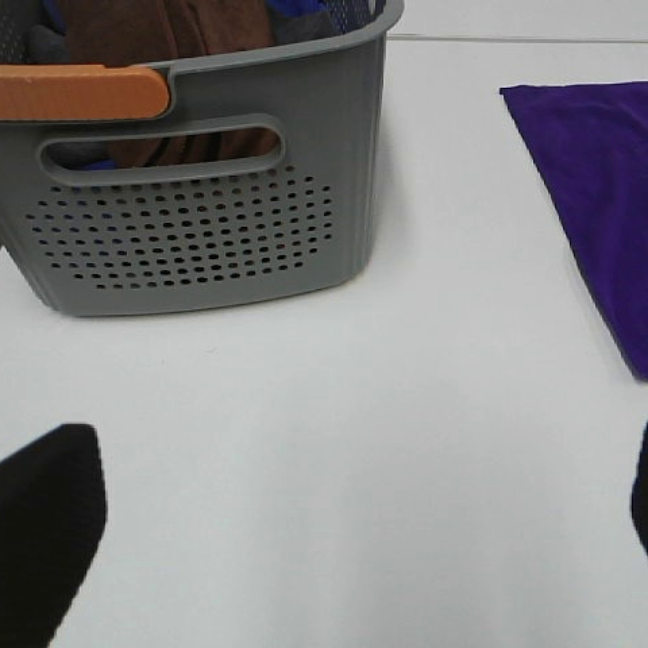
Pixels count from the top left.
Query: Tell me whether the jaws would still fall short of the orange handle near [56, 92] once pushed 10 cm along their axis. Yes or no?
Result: yes
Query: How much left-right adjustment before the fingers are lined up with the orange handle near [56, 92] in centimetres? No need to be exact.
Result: 13 cm to the left
